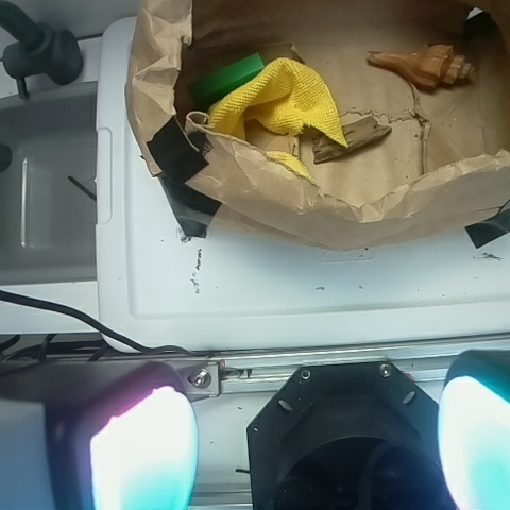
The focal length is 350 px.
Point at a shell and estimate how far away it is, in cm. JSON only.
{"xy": [427, 67], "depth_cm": 27.2}
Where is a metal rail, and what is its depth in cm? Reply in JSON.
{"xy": [405, 357], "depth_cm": 27.7}
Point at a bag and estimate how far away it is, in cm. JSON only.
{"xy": [384, 207], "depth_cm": 15.6}
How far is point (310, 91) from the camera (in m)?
0.26
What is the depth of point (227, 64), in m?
0.29
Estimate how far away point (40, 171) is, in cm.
37.6
